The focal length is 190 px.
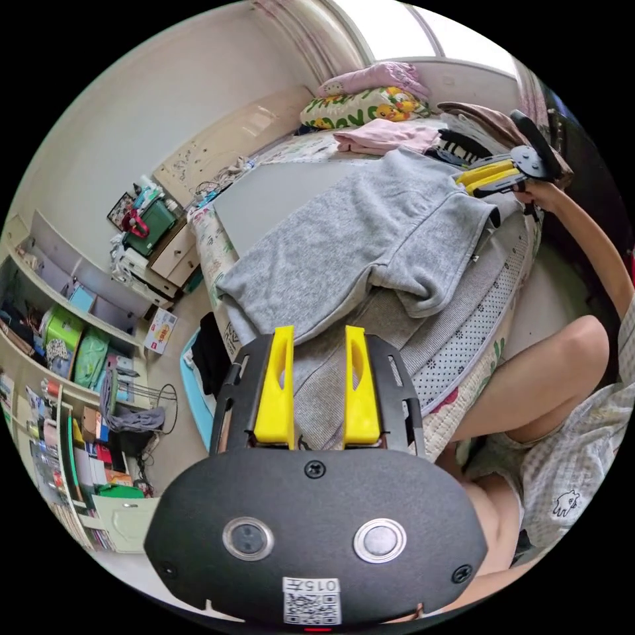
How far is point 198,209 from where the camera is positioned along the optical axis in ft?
4.572

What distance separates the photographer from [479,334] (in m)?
0.211

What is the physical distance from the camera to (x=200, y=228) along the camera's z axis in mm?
1061

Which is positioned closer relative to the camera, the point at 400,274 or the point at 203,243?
the point at 400,274

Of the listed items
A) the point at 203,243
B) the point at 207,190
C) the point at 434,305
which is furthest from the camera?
the point at 207,190

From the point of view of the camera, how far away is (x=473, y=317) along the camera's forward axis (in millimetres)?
222

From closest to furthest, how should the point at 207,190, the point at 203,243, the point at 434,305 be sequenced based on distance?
the point at 434,305 < the point at 203,243 < the point at 207,190

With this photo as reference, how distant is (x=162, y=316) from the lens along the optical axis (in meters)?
1.620

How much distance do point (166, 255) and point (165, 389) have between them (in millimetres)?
1365

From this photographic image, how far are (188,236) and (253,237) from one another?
5.227 feet

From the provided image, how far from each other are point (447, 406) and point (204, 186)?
2456 millimetres

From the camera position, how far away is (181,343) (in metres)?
1.557

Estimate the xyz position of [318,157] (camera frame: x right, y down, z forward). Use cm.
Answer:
(-0.4, -94.3, 80.7)

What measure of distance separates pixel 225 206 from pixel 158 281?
1.371 metres

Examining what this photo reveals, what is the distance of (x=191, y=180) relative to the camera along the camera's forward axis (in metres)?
1.529

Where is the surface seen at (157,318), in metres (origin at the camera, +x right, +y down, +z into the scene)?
(-1.775, -0.054, 1.579)

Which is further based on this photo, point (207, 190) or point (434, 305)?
point (207, 190)

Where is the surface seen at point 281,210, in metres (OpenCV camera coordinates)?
(-0.135, -0.404, 0.586)

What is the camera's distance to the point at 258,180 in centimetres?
97.1

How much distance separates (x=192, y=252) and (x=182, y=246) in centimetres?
13.5

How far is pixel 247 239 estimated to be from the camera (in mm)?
591

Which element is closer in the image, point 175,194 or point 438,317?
point 438,317

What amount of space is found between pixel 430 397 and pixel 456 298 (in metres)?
0.149
